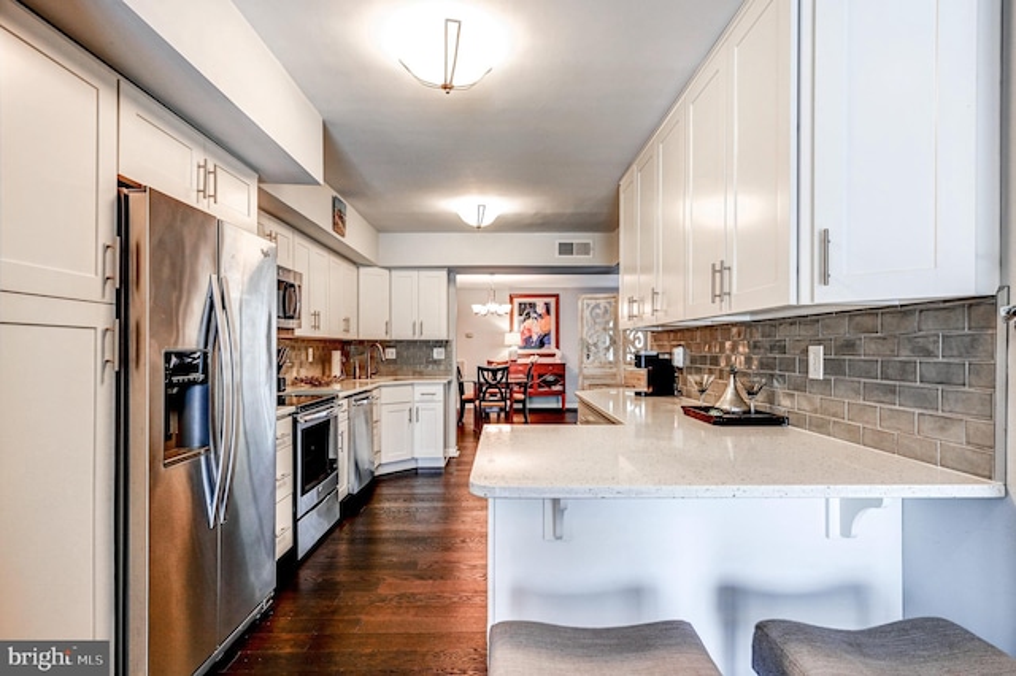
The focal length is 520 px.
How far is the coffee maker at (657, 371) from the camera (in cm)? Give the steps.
Endpoints: (655, 351), (655, 396)
True size ≈ 29.1 cm
Apparent size = 396 − 351 = 45 px
Depth = focal length × true size / apparent size = 520 × 29.1 / 45 = 336.3 cm
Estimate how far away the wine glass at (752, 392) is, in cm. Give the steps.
Endpoints: (752, 372), (752, 414)
True size ≈ 18.1 cm
Apparent size = 414 − 372 = 42 px
Depth = focal length × true size / apparent size = 520 × 18.1 / 42 = 224.1 cm
